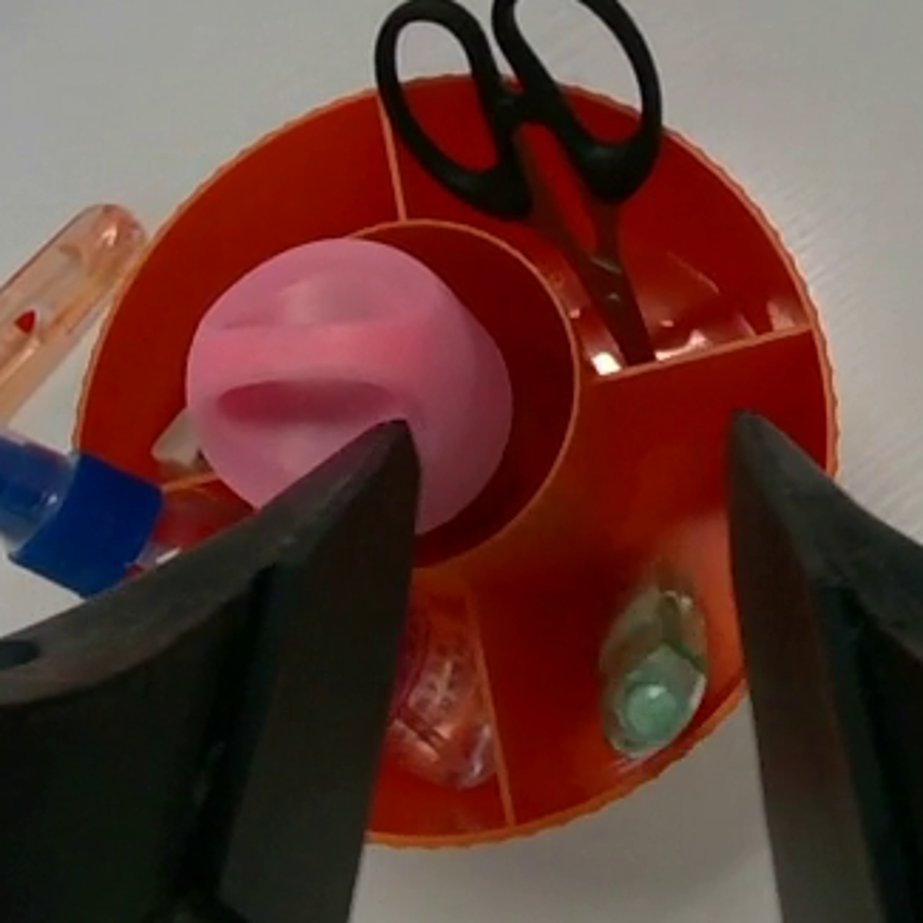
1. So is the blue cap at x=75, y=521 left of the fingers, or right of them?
left
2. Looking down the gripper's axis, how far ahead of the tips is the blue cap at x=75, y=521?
around 1.3 centimetres
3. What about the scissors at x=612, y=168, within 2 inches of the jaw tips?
no
